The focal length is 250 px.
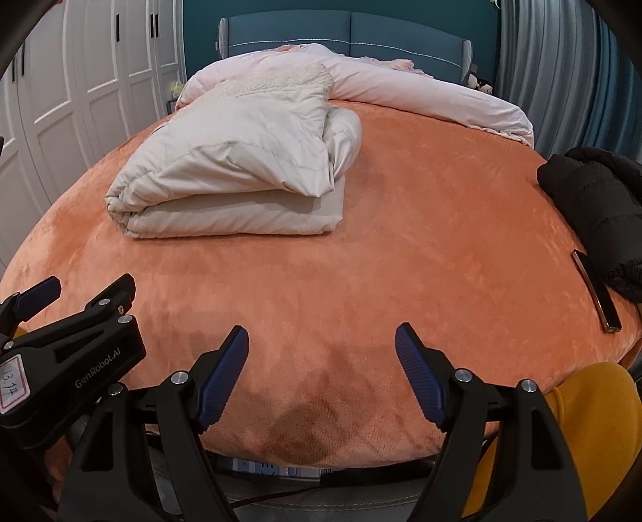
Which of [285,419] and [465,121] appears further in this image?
[465,121]

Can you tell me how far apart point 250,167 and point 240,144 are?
23 mm

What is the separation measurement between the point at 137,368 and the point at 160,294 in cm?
7.7

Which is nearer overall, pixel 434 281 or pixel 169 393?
pixel 169 393

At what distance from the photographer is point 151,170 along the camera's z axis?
187 mm

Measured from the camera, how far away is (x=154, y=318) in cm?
18.1

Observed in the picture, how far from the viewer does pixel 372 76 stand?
745 millimetres

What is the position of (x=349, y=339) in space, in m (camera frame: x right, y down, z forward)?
(0.022, 0.061, 0.184)

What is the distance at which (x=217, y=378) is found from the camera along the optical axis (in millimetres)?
75

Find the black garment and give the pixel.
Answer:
(598, 208)

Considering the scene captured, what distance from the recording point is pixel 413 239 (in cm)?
26.8

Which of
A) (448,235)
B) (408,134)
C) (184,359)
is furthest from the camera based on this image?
(408,134)

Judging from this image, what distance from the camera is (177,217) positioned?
0.735ft

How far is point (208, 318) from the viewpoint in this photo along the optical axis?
188 mm

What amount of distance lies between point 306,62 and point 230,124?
0.864 m

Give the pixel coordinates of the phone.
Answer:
[598,292]

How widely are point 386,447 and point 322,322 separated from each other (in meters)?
0.109

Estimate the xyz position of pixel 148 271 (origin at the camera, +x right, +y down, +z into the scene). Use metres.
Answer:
(-0.183, 0.012, 0.217)

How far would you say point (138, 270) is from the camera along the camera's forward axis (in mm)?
216
